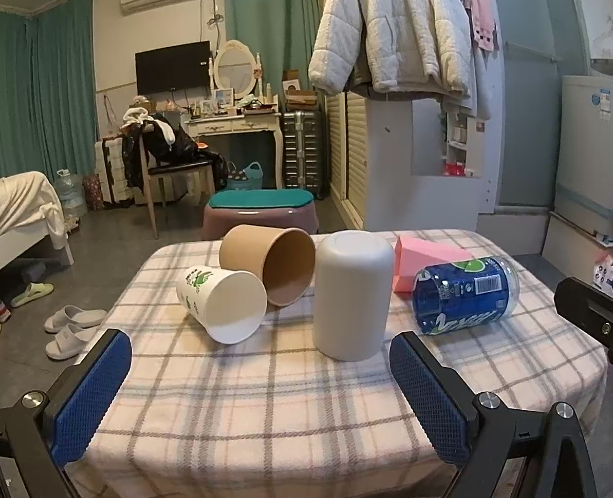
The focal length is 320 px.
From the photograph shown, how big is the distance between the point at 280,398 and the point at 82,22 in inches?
148.82

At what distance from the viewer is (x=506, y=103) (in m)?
1.24

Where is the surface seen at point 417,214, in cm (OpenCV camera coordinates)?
(51.5, -15.5, 139.2)

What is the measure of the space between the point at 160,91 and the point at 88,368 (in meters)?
3.00

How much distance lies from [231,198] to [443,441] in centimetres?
90.9

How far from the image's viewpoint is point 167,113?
2436 millimetres

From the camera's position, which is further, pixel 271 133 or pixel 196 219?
pixel 271 133

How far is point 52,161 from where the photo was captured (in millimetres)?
2608

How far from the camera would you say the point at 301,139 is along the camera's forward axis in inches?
90.11

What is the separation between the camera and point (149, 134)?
61.81 inches

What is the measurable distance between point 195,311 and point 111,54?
3263 millimetres

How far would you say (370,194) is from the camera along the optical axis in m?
1.34

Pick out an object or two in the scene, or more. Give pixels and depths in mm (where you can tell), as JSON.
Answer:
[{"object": "plain white cup", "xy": [352, 295], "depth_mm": 248}, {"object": "plaid-covered table", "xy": [272, 405], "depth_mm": 224}, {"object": "brown paper cup", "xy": [269, 263]}, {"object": "purple stool", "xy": [261, 212], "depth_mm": 828}]

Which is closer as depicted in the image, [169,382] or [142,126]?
[169,382]

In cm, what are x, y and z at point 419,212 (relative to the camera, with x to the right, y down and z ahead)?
(52.2, -16.2, 139.0)

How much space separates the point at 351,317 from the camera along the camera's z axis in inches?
10.03

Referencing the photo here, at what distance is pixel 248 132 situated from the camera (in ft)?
8.02

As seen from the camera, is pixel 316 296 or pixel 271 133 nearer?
pixel 316 296
